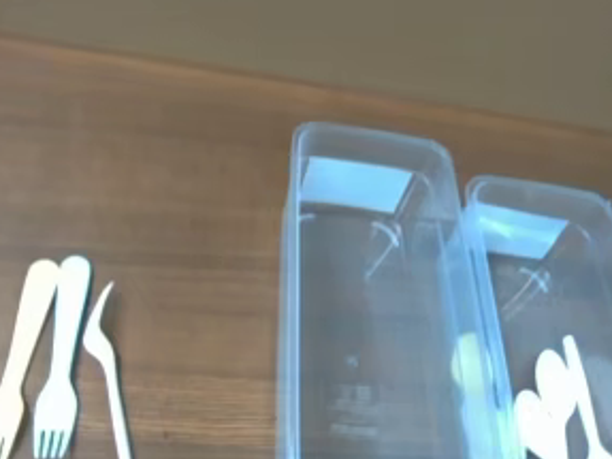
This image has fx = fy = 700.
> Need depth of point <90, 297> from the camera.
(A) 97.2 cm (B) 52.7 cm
(B)
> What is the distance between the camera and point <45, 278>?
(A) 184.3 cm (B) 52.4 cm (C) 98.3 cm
(B)
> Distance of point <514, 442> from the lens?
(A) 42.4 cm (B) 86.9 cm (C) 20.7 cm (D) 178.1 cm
(A)
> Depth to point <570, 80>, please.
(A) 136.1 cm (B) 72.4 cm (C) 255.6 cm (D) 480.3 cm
(B)
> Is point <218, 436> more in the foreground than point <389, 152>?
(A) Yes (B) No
(A)
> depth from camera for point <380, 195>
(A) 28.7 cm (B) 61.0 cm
(B)
